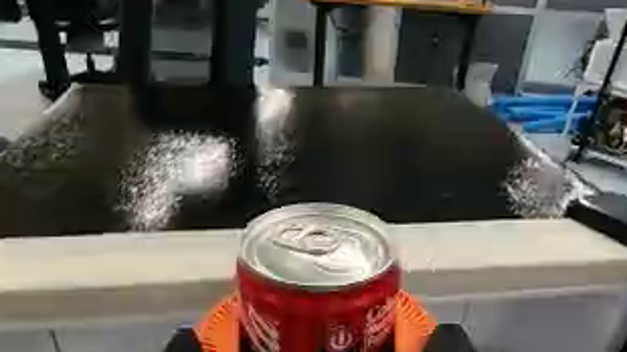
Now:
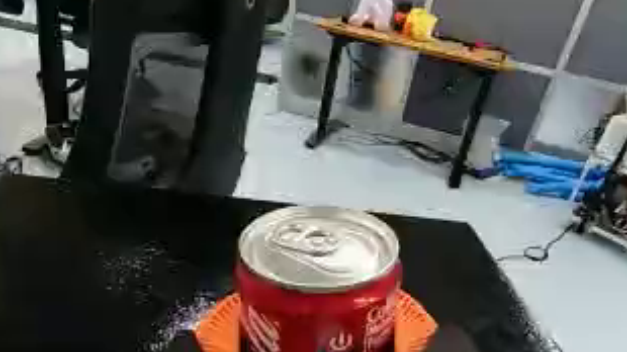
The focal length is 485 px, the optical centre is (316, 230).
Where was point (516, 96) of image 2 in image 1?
[501, 39]
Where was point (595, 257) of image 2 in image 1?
[595, 181]
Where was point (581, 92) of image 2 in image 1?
[563, 26]
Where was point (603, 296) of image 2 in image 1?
hidden
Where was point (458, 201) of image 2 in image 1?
hidden
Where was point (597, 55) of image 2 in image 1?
out of view
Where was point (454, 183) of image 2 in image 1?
hidden
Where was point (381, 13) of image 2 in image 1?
out of view
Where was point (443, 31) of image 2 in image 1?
out of view
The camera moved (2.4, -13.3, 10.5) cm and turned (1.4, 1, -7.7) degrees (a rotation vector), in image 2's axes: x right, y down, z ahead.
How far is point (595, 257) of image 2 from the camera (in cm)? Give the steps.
Match in image 1: (595, 181)
Lens distortion: small
With the camera's turn undone = (595, 181) rotated by (-1.4, -1, 7.7) degrees = (587, 230)
Shift in y = 230 - 257 = -27 px
Pixels from centre = 230 - 230 = 0 px
Depth = (focal length * move down - pixels from centre * move ahead) / shift = (485 * (-13.3) - 0 * 10.5) / (-27) = (-6450.5 - 0) / (-27) = -6450.5 / (-27) = 238.9 cm
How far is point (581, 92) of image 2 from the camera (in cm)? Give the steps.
Match in image 1: (563, 26)
Lens distortion: small
With the camera's turn undone = (563, 26) rotated by (-1.4, -1, 7.7) degrees = (574, 75)
Shift in y = 75 - 92 = -17 px
Pixels from centre = 75 - 230 = -155 px
Depth = (focal length * move down - pixels from centre * move ahead) / shift = (485 * (-13.3) - (-155) * 10.5) / (-17) = (-6450.5 - (-1627.5)) / (-17) = -4823 / (-17) = 283.7 cm
